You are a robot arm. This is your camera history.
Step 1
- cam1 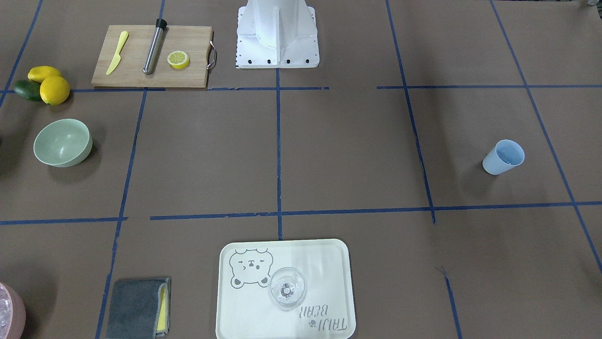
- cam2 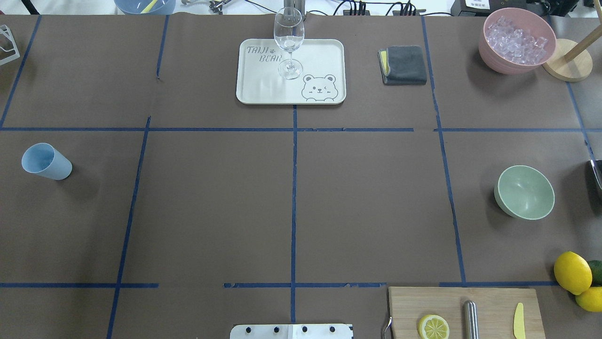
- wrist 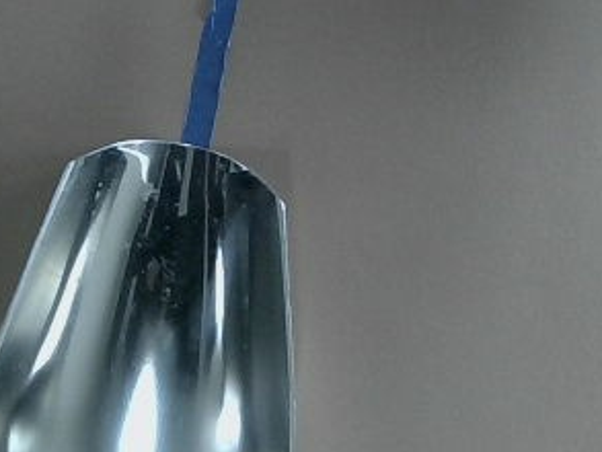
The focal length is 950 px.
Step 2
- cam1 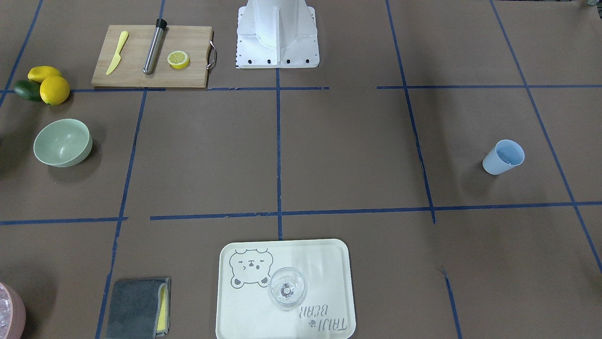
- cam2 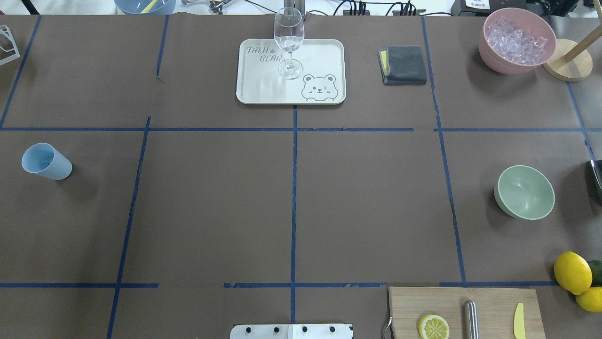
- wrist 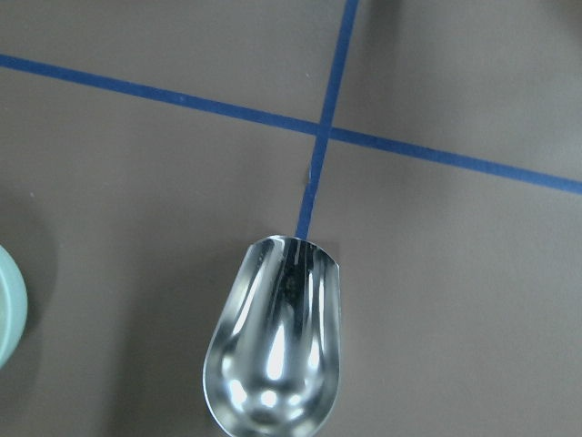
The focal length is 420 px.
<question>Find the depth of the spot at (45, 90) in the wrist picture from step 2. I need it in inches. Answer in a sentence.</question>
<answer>The spot at (45, 90) in the wrist picture from step 2 sits 13.9in from the camera.</answer>
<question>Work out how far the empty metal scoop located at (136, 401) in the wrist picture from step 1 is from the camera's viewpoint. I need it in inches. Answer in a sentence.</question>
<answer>The empty metal scoop located at (136, 401) in the wrist picture from step 1 has a depth from the camera of 11.6in.</answer>
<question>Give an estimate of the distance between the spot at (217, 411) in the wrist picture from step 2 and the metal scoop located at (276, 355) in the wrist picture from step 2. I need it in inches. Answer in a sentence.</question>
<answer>The metal scoop located at (276, 355) in the wrist picture from step 2 lies at a distance from the spot at (217, 411) in the wrist picture from step 2 of about 2.4in.</answer>
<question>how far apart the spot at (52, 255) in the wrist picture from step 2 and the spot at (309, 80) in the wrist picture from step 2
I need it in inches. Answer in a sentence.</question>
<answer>Measured point to point, the spot at (52, 255) in the wrist picture from step 2 and the spot at (309, 80) in the wrist picture from step 2 are 10.2in apart.</answer>
